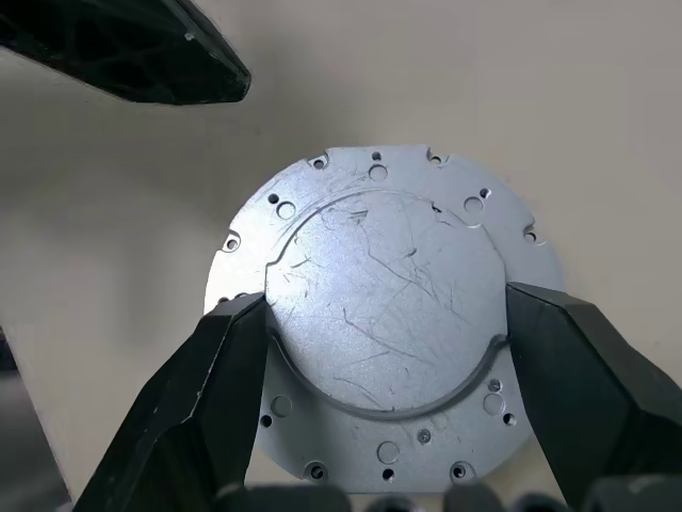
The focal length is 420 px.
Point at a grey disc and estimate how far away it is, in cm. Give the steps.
Pixel: (382, 253)
Opposite edges: (209, 278), (504, 346)
Size in the image = √((504 - 209)² + (346 - 278)²) = 303 px
True size ≈ 7.0 cm
Distance from the camera = focal length × true size / size in the image = 420 × 7.0 / 303 = 9.7 cm
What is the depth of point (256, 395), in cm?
8.6
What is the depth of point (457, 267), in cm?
9.6
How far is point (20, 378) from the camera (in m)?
0.129
